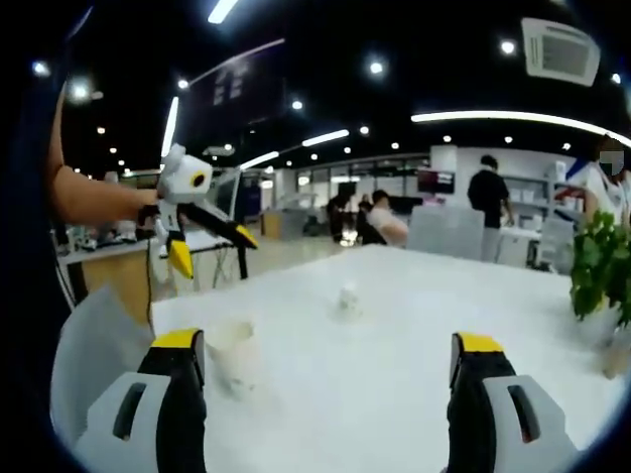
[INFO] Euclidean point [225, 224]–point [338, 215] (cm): 510.0
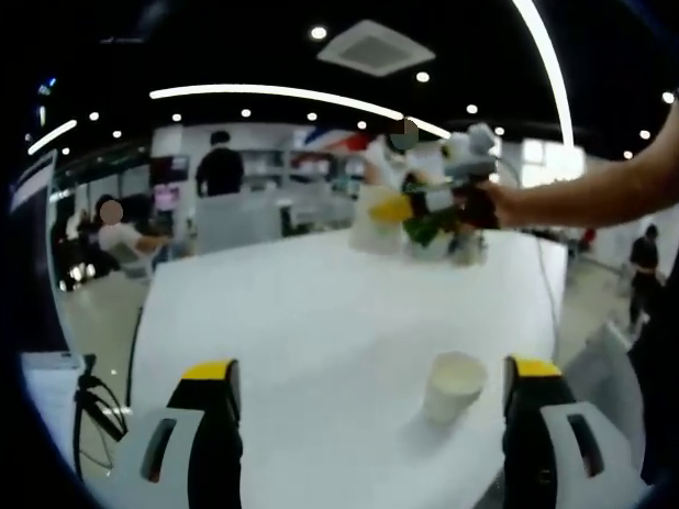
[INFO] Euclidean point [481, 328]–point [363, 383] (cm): 31.4
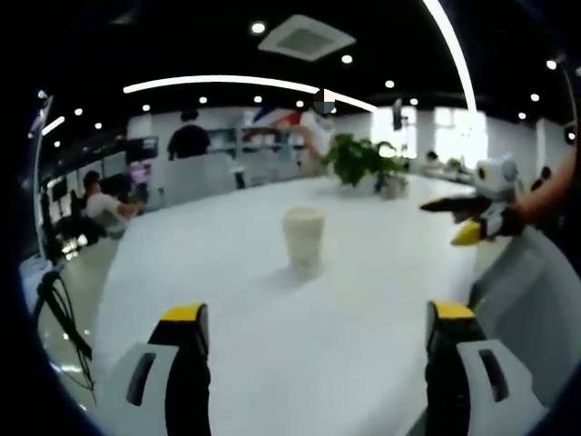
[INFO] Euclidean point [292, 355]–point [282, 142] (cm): 584.8
